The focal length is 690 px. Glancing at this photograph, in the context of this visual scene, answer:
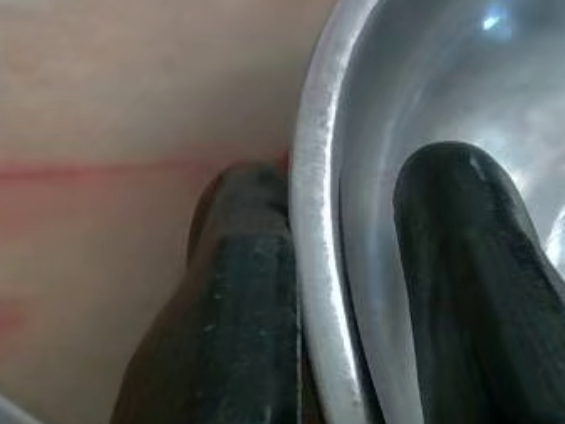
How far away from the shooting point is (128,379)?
67 millimetres

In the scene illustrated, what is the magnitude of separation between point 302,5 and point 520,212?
3.42 inches

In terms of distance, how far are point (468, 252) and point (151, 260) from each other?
0.189 feet

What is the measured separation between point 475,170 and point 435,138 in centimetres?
5.6

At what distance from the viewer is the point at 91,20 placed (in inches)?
5.34

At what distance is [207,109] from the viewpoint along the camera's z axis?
0.427 feet

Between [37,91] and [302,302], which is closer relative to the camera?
[302,302]

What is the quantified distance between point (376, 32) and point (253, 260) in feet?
0.221

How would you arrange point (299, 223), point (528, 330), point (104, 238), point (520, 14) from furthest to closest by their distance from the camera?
point (520, 14) → point (104, 238) → point (299, 223) → point (528, 330)

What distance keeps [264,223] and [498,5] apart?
93mm

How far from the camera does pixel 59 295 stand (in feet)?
0.350

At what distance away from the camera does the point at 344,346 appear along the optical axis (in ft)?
0.254

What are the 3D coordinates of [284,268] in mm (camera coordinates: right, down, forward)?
(0, 6, 73)

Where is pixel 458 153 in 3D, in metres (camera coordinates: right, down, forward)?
(0.024, -0.008, 0.091)

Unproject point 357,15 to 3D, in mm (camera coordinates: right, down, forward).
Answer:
(14, -35, 120)

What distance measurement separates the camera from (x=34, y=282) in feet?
0.351

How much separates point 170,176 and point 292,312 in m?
0.059

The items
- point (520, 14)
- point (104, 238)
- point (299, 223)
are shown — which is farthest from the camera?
point (520, 14)

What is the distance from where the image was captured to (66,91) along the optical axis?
0.413ft

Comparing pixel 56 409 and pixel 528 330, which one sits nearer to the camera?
pixel 528 330

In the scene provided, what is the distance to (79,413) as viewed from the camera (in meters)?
0.099

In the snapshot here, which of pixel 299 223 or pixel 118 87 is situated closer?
pixel 299 223

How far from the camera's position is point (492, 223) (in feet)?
0.245
